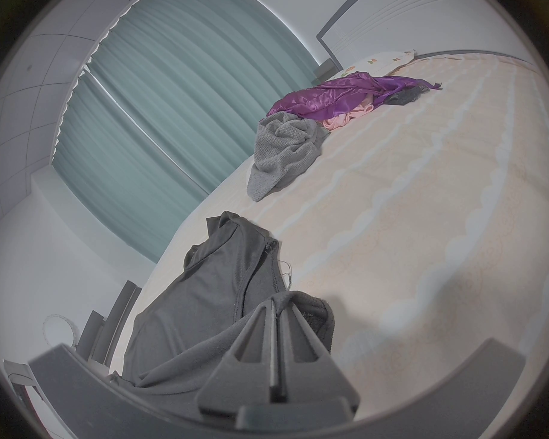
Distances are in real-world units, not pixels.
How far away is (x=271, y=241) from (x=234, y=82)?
1.578 m

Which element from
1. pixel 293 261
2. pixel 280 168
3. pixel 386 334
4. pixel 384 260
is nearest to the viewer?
pixel 386 334

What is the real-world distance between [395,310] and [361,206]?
96 millimetres

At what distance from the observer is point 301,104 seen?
0.325m

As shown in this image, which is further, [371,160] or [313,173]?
[313,173]

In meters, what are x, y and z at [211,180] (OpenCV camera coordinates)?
(-0.663, -0.419, 1.550)

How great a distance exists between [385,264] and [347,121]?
36.5 cm

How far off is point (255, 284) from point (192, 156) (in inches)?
64.14

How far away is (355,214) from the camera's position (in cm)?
13.9

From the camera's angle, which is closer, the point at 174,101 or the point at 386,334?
the point at 386,334

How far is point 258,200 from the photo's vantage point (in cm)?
32.5

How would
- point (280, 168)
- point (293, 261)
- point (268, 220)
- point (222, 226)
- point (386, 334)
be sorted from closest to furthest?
point (386, 334), point (293, 261), point (268, 220), point (280, 168), point (222, 226)

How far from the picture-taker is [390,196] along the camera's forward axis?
0.399 feet

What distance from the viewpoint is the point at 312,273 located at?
0.419 feet

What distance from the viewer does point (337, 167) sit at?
0.698ft

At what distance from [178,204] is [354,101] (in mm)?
1885

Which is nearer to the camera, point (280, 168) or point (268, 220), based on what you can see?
point (268, 220)

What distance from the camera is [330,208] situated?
16.8 cm

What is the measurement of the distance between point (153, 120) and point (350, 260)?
1877 mm

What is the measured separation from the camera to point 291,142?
0.275 metres

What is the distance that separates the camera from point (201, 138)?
1.312 m

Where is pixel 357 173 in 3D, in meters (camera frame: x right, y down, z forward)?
(0.102, -0.057, 0.174)

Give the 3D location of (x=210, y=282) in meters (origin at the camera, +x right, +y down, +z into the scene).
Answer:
(-0.102, 0.101, 0.225)
